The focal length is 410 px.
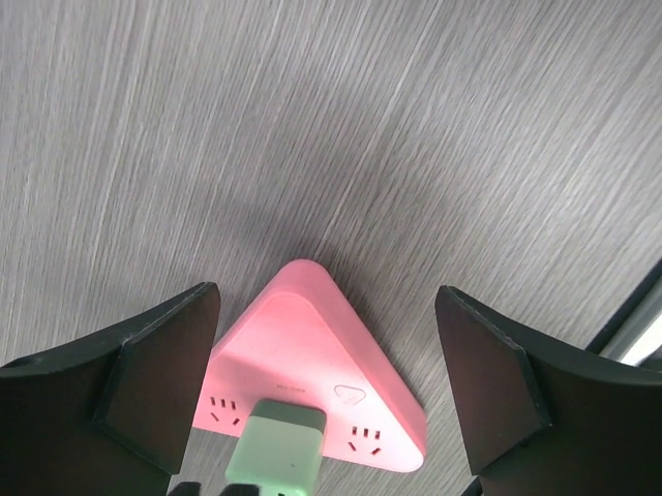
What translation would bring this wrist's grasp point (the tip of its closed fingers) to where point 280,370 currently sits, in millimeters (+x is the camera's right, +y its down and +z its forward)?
(-24, 46, 61)

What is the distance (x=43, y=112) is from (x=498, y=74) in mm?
256

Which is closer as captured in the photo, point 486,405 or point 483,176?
point 486,405

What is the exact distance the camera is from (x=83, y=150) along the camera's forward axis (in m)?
0.243

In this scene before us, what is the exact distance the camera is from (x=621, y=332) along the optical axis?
212 millimetres

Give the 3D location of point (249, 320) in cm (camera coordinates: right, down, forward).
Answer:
(-4.1, 3.6, 20.0)

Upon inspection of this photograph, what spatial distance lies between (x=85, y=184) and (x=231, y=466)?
0.614 ft

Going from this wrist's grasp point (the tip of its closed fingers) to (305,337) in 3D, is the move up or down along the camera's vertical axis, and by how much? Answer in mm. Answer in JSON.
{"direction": "down", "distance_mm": 26}

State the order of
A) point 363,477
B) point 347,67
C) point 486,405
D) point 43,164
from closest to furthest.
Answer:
point 486,405
point 347,67
point 43,164
point 363,477

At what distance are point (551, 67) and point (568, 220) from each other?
0.073 meters

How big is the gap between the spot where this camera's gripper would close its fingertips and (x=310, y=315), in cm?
4.4

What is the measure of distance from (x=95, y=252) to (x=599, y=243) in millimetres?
295

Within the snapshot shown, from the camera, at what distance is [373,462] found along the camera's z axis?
0.750 ft

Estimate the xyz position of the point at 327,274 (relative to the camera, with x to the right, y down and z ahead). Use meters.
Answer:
(-0.003, 0.014, 0.213)

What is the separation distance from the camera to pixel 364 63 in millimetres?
198

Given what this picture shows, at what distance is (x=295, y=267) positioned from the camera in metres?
0.208

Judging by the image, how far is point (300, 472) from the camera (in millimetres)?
188

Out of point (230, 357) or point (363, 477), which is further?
point (363, 477)

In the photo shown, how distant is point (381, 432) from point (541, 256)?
4.94 inches

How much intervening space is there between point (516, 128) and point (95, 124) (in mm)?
232

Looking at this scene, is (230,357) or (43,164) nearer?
(230,357)

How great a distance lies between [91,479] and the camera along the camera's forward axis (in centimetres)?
7.7

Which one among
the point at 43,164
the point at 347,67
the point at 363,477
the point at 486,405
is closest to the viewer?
the point at 486,405

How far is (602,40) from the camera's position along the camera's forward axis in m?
0.177

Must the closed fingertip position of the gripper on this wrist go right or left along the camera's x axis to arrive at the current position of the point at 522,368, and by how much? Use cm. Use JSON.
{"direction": "right", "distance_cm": 4.2}

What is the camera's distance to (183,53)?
21.4cm

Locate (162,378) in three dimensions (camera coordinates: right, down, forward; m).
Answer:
(-0.044, 0.034, 0.103)
